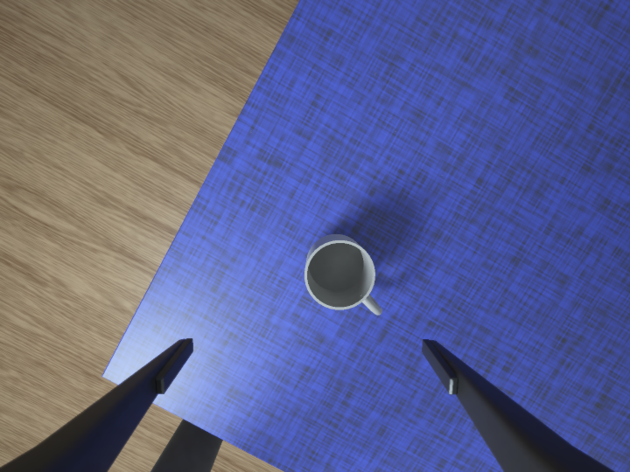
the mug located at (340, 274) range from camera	47.4cm.
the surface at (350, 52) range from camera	45.1cm.
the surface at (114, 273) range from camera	134.0cm.
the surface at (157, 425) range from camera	139.8cm.
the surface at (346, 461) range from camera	50.4cm.
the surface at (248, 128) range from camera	46.0cm.
